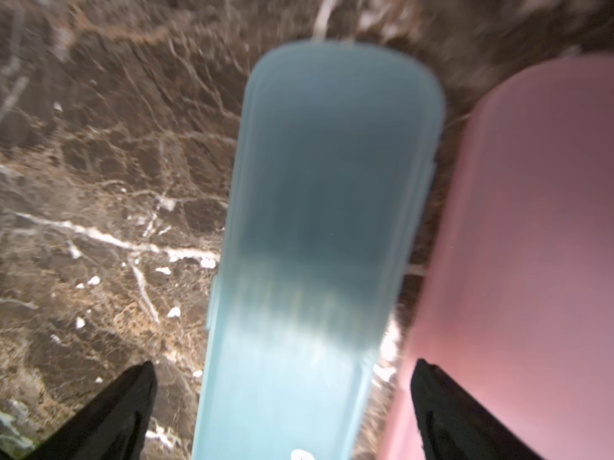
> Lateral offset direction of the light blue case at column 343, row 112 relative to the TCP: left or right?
right
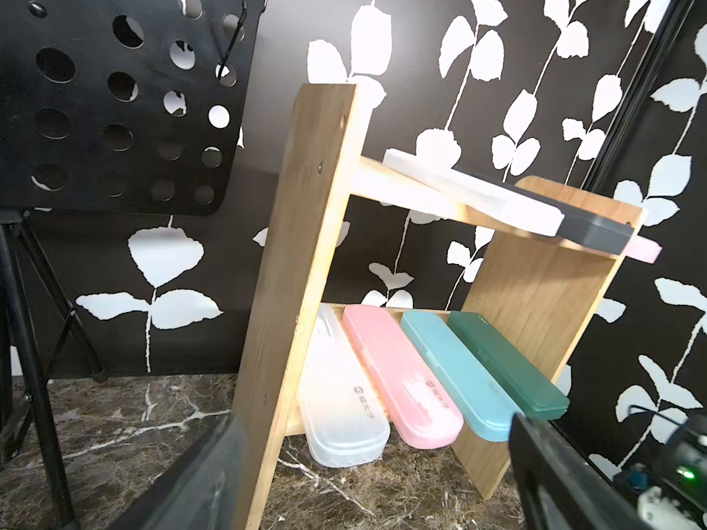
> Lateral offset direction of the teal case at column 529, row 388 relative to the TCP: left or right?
right
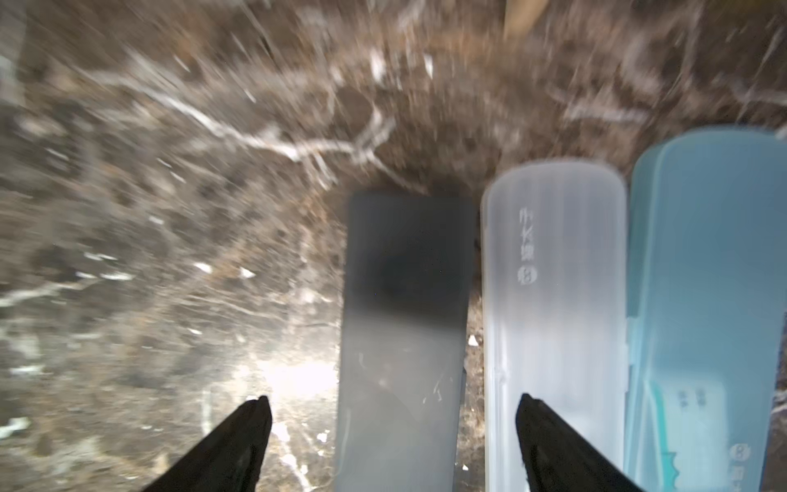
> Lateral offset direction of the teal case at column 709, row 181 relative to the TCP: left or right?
right
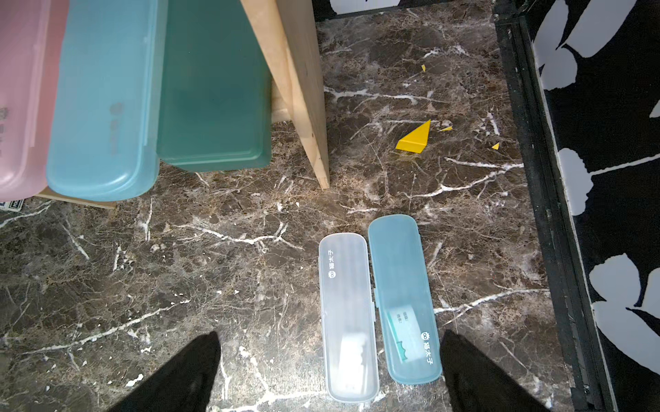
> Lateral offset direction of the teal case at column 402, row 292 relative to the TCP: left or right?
right
